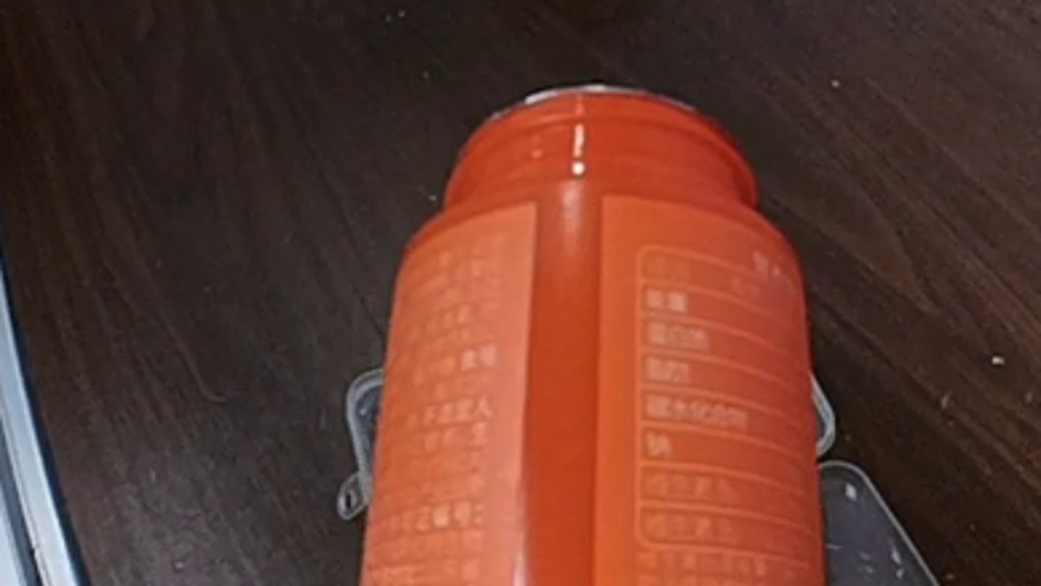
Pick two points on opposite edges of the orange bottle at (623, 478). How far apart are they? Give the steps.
Actual size ≈ 4.6 cm
Opposite edges: (375, 478), (817, 478)
Apparent size = 817 − 375 = 442 px
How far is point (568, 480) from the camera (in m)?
0.078
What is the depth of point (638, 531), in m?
0.075
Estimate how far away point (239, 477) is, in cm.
25.2
